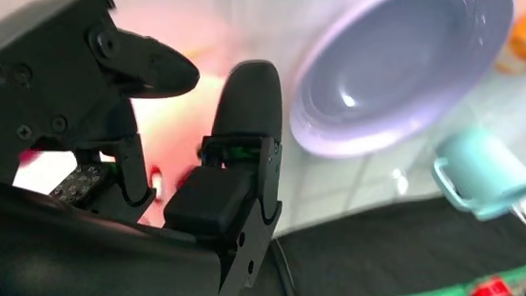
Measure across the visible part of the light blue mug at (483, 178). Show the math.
True span ≈ 11.2 cm
Edges: (446, 140), (512, 209)
Apparent span = √((512 - 446)² + (209 - 140)²) = 95 px
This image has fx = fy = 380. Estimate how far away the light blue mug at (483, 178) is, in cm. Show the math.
Distance from the camera = focal length · true span / apparent span = 380 · 11.2 / 95 = 44.8 cm
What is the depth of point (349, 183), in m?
0.50
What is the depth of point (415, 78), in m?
0.35
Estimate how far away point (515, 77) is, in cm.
42.0
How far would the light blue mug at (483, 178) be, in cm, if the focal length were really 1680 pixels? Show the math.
Distance from the camera = focal length · true span / apparent span = 1680 · 11.2 / 95 = 198.1 cm
